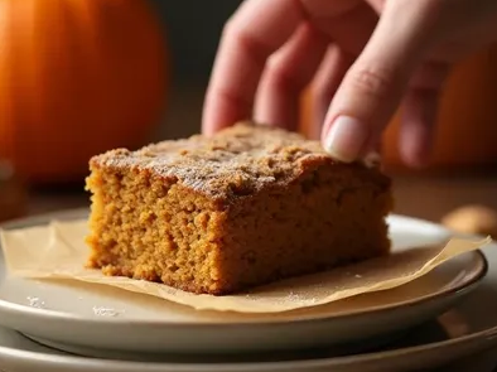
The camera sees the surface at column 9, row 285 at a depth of 60.9 cm.
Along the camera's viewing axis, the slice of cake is 59.8 cm out.
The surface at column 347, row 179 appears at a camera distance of 63.4 cm.
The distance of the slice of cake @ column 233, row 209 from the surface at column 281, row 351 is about 5.1 cm.
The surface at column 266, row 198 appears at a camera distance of 60.8 cm.
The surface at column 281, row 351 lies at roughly 57.0 cm from the camera.
